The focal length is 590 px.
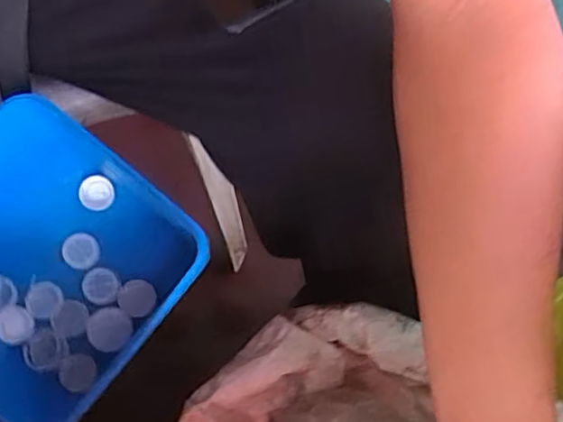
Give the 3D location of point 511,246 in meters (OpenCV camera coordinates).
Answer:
(0.112, 0.017, 0.286)

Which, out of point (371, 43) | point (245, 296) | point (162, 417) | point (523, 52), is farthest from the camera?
point (245, 296)

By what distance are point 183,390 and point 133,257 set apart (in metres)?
0.36

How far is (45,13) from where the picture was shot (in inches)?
16.58

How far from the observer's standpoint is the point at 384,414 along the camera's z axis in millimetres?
447

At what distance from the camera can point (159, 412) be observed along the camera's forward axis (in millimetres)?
792

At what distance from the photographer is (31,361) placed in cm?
50.6

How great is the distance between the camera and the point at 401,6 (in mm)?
309

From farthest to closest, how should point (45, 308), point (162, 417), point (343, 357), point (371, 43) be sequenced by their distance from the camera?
point (162, 417) → point (45, 308) → point (343, 357) → point (371, 43)

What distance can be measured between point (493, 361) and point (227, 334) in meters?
0.62

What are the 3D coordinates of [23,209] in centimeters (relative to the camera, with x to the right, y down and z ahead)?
(-23.3, -0.1, 53.1)

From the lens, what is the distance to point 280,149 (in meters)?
0.48

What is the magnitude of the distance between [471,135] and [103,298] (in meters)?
0.36

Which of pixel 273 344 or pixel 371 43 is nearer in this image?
pixel 371 43

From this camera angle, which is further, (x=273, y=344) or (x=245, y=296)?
(x=245, y=296)

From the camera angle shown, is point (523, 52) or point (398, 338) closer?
point (523, 52)

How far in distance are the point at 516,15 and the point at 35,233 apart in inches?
17.00

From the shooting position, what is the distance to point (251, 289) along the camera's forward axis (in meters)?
0.89

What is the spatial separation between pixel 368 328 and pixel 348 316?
0.061 ft

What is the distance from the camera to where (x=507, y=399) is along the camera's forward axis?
0.28 m

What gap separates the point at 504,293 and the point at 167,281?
0.31 metres

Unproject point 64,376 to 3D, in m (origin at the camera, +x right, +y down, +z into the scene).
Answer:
(-0.186, 0.142, 0.505)

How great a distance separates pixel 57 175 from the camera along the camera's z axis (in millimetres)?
537
